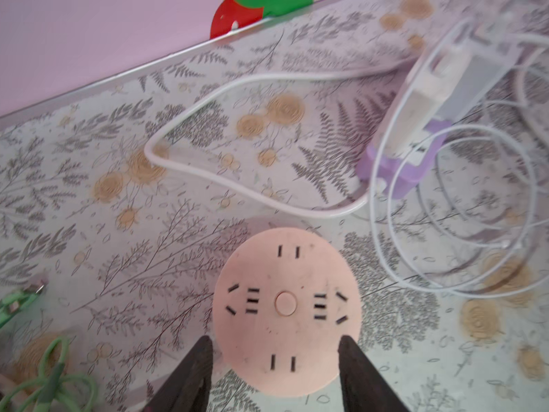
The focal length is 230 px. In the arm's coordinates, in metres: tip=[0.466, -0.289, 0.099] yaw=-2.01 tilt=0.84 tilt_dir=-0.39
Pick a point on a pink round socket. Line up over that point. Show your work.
Pink round socket: at (287, 313)
Spot straight below the gripper: (280, 335)
Error right in the picture ~ 0.004 m
Error up in the picture ~ 0.012 m
Picture right, in the arm's axes = (cos(yaw), sin(yaw)) = (cos(-2.01), sin(-2.01)) = (-0.425, -0.905)
Picture up, in the arm's axes = (-sin(yaw), cos(yaw)) = (0.905, -0.425)
Move = error right * picture right + error up * picture up = 0.004 * (-0.425, -0.905) + 0.012 * (0.905, -0.425) = (0.009, -0.009) m
Target = tip + move = (0.466, -0.289) + (0.009, -0.009) = (0.475, -0.298) m
Distance to move = sqrt(0.009**2 + (-0.009)**2) = 0.013 m
Lined up before moving (within 0.02 m)? 0.013 < 0.02, so yes
